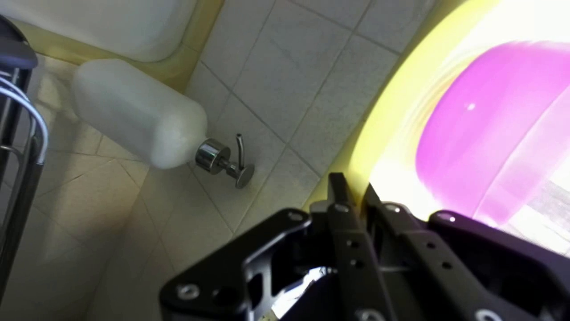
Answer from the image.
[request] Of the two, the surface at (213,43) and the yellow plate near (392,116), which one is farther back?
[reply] surface at (213,43)
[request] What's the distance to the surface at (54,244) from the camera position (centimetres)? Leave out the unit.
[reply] 44.7
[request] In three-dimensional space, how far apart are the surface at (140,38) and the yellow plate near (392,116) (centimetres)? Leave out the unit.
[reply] 35.4
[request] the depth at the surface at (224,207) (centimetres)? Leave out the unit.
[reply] 34.2
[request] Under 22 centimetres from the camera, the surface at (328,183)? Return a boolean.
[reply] true
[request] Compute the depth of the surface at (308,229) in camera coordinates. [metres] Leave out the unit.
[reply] 0.119
